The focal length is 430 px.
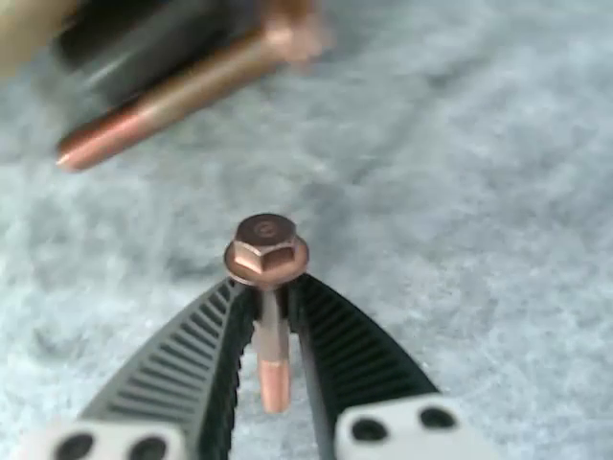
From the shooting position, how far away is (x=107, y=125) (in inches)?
4.43

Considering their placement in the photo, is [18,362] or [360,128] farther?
[18,362]

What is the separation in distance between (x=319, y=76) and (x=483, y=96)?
0.04m

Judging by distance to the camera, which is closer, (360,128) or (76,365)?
(360,128)

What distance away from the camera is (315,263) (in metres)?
0.13

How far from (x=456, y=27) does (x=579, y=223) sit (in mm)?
66

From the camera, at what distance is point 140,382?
0.279 ft

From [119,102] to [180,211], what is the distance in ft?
0.11

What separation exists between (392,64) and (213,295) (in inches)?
2.84

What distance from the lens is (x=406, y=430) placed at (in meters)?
0.07

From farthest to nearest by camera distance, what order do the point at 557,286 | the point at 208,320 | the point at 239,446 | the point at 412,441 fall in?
the point at 239,446 > the point at 557,286 > the point at 208,320 > the point at 412,441

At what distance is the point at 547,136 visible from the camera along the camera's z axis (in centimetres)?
11.3

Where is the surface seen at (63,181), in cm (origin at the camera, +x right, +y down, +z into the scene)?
(-6.8, -1.4, 12.3)

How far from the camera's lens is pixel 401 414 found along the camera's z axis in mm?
75

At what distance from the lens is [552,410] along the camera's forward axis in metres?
0.16

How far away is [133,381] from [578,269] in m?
0.13

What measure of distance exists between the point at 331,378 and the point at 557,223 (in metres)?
0.08

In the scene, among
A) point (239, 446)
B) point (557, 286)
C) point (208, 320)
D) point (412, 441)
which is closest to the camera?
point (412, 441)

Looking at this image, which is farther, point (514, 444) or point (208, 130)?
point (514, 444)

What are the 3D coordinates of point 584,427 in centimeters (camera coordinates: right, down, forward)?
(10.6, 7.4, 16.3)

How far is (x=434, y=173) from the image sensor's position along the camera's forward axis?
0.12 m

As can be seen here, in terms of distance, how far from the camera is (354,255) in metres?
0.13

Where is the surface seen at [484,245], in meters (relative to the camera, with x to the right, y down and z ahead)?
(0.053, 0.004, 0.128)
